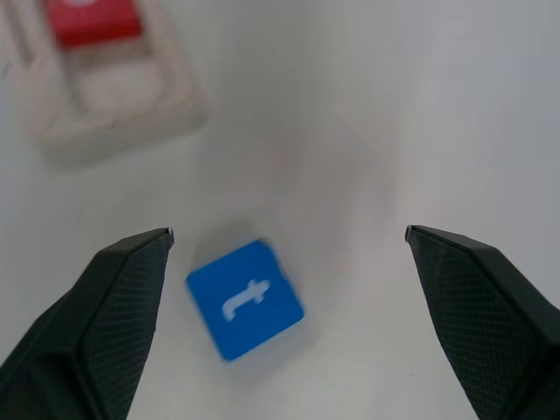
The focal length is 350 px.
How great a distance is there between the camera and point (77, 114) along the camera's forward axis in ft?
0.394

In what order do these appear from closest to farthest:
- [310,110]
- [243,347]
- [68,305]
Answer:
[68,305]
[243,347]
[310,110]

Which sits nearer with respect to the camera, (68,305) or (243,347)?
(68,305)

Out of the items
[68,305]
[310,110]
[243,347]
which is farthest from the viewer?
[310,110]

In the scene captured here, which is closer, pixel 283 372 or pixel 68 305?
pixel 68 305

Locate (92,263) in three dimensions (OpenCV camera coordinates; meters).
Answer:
(-0.038, 0.011, 0.070)

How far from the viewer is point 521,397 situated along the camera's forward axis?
0.198 feet

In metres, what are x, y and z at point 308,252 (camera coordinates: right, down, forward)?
(0.013, 0.017, 0.137)

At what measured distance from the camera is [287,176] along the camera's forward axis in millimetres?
143

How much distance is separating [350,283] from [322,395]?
4.2 centimetres

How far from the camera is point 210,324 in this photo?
0.368 ft

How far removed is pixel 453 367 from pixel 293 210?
0.080m

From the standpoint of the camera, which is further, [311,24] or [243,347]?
[311,24]

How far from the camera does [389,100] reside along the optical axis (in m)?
0.160

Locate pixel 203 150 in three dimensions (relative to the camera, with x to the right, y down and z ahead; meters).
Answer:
(-0.029, -0.024, 0.137)

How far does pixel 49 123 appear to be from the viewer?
118mm

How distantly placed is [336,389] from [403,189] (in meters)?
0.086

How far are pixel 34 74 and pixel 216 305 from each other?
0.101 m

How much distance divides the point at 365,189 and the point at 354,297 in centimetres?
4.6

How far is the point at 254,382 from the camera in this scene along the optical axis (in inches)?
4.74

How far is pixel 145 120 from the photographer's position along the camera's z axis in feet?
0.414

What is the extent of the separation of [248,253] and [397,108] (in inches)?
3.89

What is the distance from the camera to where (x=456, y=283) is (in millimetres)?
78
